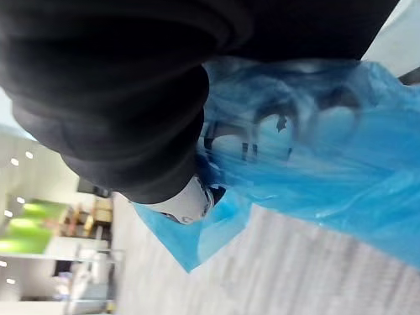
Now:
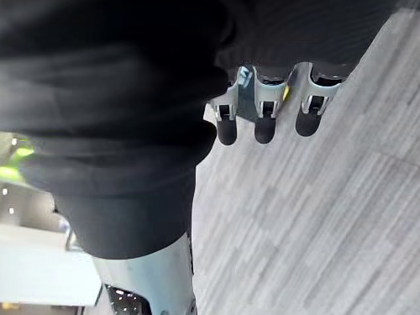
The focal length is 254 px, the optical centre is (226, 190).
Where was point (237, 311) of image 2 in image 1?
out of view
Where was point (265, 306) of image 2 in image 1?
out of view
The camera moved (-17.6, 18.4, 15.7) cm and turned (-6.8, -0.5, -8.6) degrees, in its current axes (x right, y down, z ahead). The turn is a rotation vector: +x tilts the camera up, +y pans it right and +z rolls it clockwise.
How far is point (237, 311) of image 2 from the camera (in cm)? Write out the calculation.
Match in image 1: out of view, so can't triangulate
Depth by eye ≈ 106.1 cm
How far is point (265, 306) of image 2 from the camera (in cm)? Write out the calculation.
Match in image 1: out of view, so can't triangulate
Depth by eye ≈ 92.6 cm
